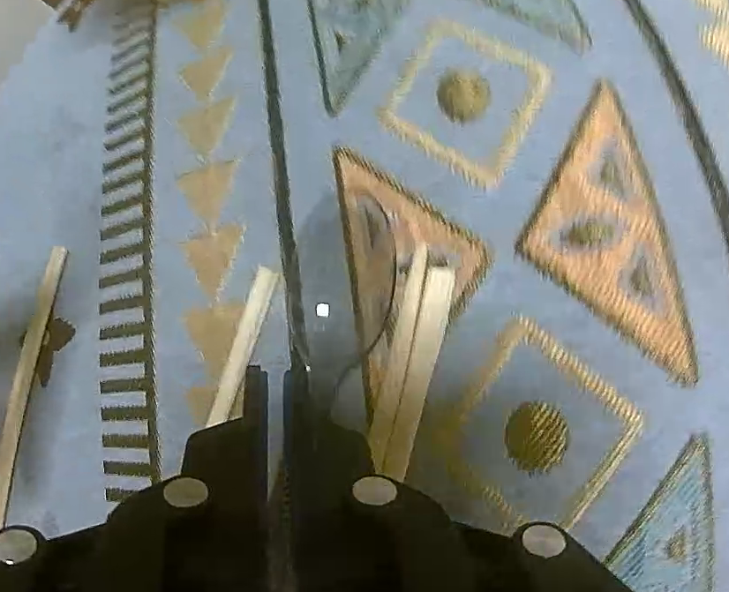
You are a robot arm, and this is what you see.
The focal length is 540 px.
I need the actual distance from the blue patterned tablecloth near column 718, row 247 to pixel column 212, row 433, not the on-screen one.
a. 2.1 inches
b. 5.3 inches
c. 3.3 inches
b
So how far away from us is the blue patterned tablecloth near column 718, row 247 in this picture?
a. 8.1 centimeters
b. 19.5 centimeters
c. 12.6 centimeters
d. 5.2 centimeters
c
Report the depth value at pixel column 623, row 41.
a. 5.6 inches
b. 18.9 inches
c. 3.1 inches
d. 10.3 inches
a
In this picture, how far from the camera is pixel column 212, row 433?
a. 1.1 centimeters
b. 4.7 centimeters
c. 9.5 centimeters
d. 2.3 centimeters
c
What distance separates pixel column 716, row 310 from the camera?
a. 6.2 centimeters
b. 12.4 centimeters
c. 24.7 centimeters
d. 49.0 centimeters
b
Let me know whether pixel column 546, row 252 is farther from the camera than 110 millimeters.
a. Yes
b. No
a
